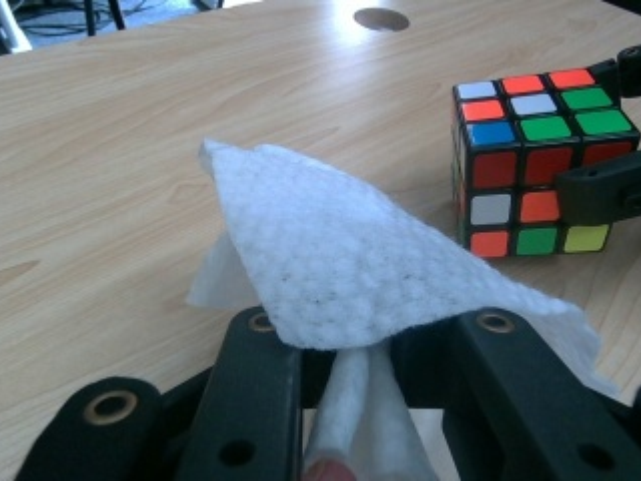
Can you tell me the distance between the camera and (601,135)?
14.6cm

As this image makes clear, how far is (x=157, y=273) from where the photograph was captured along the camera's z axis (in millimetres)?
188

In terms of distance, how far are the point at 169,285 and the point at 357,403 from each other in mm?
133

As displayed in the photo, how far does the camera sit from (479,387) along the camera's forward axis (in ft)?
0.208

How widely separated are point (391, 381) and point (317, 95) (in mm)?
248

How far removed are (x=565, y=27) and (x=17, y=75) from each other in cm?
45.2

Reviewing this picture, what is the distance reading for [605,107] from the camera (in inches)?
6.20

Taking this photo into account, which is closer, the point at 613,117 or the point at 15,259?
the point at 613,117

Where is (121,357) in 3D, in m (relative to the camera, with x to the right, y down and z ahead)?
(-0.075, 0.044, 0.162)

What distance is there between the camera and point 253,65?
312 mm

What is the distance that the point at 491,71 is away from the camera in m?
0.335

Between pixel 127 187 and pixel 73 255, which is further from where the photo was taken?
pixel 127 187

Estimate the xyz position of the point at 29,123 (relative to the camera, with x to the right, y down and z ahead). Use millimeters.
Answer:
(-170, -68, 249)

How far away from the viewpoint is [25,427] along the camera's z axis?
0.143 metres

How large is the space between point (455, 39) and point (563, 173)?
26.1 cm

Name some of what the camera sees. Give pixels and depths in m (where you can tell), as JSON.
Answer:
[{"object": "cube", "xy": [531, 167], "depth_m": 0.155}, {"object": "white wet wipe", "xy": [341, 261]}]

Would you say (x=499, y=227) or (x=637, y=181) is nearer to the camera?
(x=637, y=181)

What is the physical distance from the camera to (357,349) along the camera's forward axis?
79 mm
